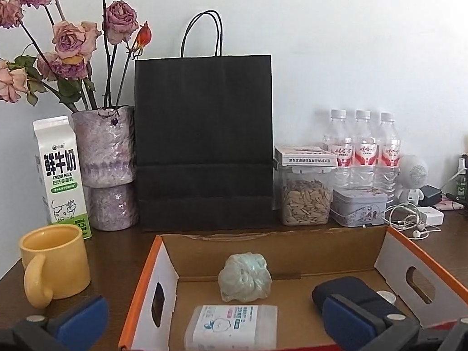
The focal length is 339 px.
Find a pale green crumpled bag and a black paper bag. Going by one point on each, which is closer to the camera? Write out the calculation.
Pale green crumpled bag: pixel (245, 277), depth ≈ 39.0 cm
Black paper bag: pixel (205, 143), depth ≈ 60.6 cm
Compare the depths: 39.0 < 60.6
Closer: pale green crumpled bag
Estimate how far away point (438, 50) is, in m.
0.644
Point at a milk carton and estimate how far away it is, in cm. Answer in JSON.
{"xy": [62, 177], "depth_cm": 55.8}
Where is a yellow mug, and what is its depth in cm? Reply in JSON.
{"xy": [55, 268], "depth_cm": 39.9}
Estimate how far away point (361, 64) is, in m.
0.661
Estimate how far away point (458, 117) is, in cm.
69.9
